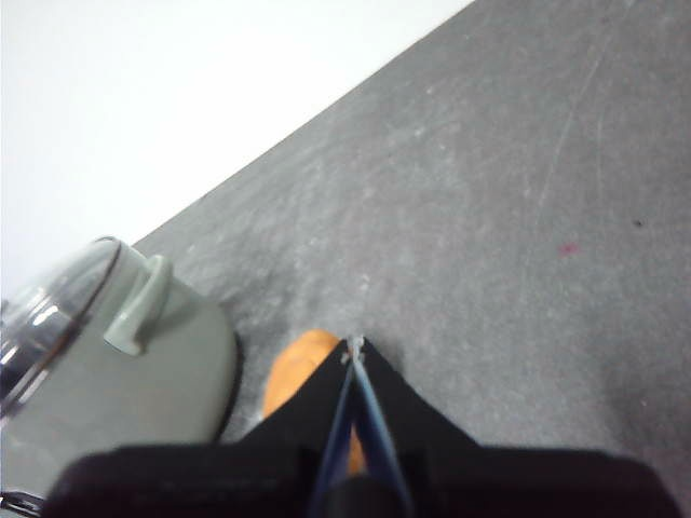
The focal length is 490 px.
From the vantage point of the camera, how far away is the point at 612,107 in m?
0.337

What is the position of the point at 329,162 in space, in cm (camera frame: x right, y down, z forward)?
(-3.1, -12.1, 61.7)

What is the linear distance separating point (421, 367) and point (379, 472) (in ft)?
0.677

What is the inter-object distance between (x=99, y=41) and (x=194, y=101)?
0.157 metres

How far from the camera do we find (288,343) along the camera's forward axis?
1.312ft

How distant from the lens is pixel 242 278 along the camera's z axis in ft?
1.796

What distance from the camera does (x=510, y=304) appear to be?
282mm

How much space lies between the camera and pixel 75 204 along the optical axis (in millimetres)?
962

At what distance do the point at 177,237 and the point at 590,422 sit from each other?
0.751 meters

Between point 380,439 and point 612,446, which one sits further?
point 612,446

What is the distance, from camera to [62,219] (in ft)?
3.238

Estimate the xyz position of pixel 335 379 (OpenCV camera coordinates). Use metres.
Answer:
(-0.004, 0.026, 0.103)

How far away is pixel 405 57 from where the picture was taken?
698 mm

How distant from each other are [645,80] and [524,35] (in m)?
0.201

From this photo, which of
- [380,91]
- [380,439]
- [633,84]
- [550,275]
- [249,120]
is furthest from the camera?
[249,120]

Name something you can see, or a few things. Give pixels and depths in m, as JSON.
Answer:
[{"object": "potato", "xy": [297, 372], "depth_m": 0.249}, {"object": "pot", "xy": [108, 367], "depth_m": 0.306}]

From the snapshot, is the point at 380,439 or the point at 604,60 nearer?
the point at 380,439

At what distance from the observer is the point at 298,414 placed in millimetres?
88
